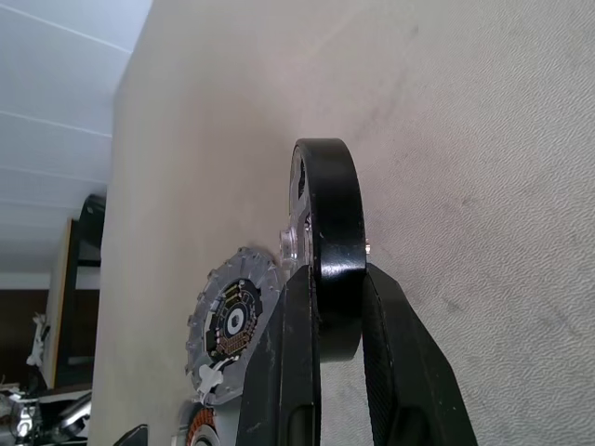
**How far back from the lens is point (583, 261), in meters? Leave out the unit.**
0.105

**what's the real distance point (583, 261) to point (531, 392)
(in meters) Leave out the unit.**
0.042

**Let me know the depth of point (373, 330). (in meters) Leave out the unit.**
0.078

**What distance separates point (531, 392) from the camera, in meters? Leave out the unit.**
0.109

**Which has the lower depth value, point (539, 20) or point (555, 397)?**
point (555, 397)

